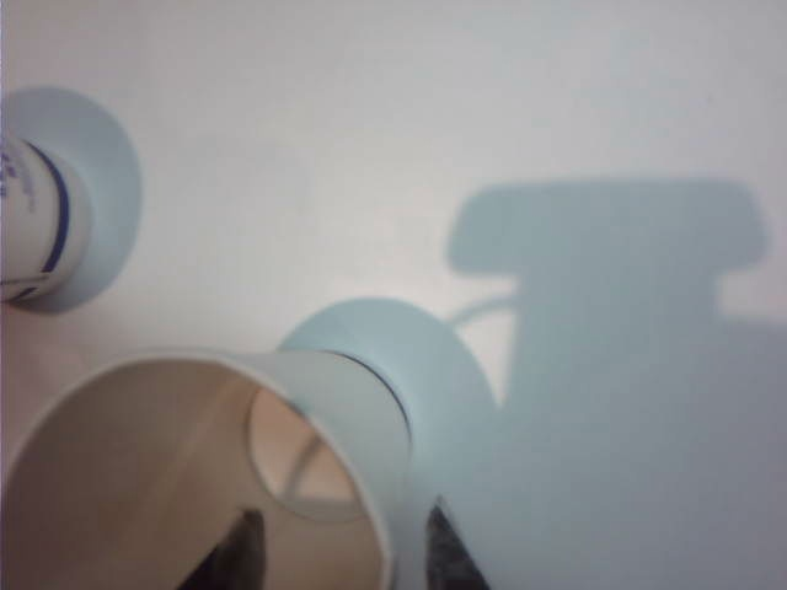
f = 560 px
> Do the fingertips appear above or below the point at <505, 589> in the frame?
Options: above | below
above
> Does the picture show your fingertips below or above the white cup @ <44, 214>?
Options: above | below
below
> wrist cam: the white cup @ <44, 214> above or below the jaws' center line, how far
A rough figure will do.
Up: 15 mm.
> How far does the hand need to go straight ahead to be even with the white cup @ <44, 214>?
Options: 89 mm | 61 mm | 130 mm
89 mm
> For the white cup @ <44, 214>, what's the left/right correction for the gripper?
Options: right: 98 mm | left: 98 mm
left: 98 mm
